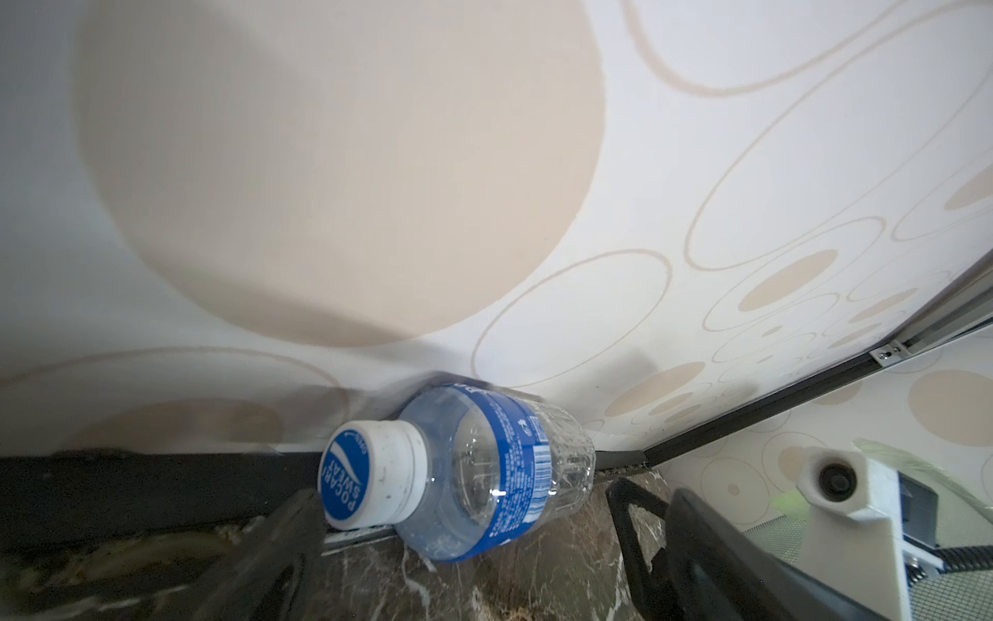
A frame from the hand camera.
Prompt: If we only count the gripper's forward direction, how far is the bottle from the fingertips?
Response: Only counting the approach direction, the bottle is forward of the fingertip plane by 2.6 cm.

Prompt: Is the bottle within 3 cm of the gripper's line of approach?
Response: Yes

